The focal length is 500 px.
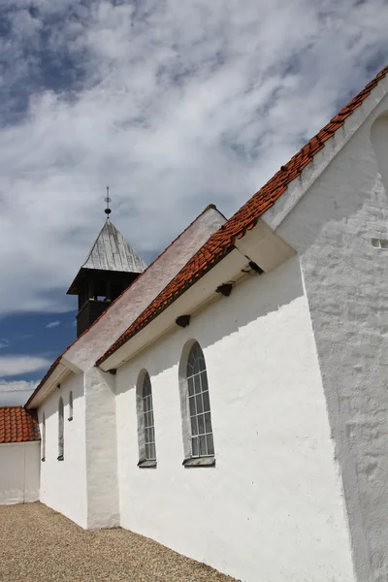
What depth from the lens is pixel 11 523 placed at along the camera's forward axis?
40.8 ft

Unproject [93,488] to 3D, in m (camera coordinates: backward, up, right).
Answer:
(-10.22, -4.02, -2.05)

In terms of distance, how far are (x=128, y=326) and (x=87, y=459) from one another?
2864 mm

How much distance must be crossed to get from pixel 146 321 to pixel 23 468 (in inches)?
499

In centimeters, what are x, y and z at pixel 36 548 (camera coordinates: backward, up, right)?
(-873, -448, -274)

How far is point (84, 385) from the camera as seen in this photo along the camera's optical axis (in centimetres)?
1072

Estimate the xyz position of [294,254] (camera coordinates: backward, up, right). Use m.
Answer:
(-4.93, 0.36, 0.99)

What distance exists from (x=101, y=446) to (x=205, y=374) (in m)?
4.59

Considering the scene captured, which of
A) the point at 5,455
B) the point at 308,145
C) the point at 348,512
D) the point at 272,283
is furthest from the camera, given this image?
the point at 5,455

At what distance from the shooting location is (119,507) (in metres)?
10.2

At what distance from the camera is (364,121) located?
5.64 metres

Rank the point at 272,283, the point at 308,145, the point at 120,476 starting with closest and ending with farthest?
the point at 272,283 < the point at 308,145 < the point at 120,476

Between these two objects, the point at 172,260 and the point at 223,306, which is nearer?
the point at 223,306

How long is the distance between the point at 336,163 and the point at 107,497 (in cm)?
814

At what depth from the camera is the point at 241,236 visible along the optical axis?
194 inches

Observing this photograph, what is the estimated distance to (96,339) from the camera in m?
11.0

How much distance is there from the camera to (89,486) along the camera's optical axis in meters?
10.2

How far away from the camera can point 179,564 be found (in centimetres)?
663

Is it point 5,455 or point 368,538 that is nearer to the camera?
point 368,538

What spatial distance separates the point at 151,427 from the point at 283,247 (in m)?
5.41

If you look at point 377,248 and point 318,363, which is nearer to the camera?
point 318,363

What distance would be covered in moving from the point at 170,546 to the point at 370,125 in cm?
653

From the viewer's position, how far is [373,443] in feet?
14.7
